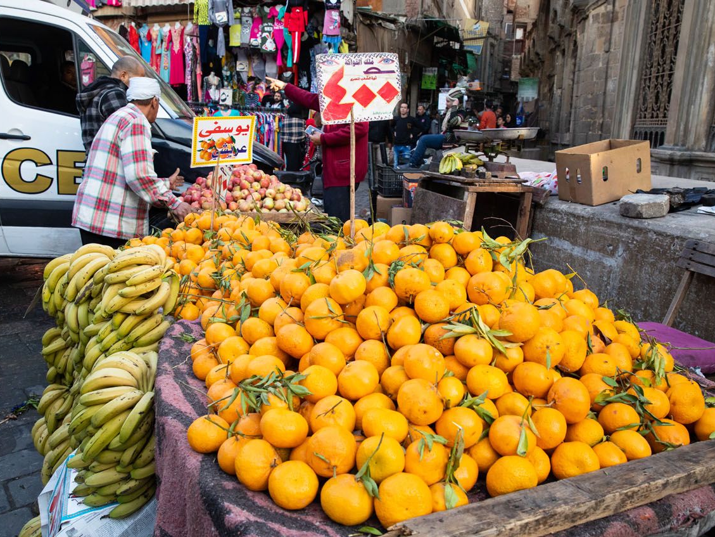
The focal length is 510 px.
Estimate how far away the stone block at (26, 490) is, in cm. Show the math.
Endpoints: (36, 472), (35, 511)
True size ≈ 22.5 cm
Size in the image = √((36 - 35)² + (511 - 472)²) = 39 px
Depth = focal length × true size / size in the image = 510 × 22.5 / 39 = 294.2 cm
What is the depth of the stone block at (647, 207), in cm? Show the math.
Endpoints: (618, 206), (669, 206)
True size ≈ 41.0 cm
Size in the image = 669 - 618 = 51 px
Depth = focal length × true size / size in the image = 510 × 41.0 / 51 = 410.0 cm
